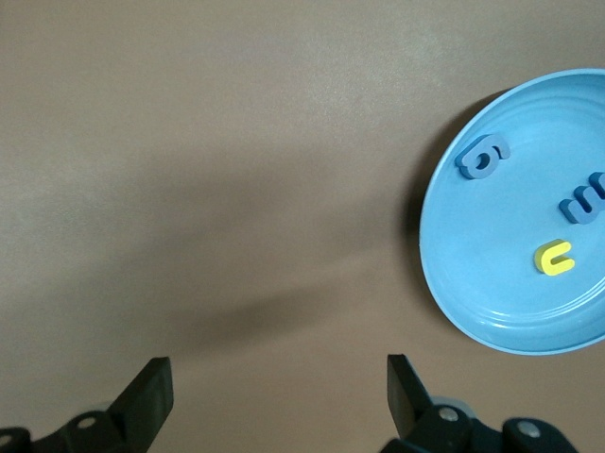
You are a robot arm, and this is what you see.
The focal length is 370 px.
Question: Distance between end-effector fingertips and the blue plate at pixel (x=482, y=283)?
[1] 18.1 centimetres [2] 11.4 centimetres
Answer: [1] 18.1 centimetres

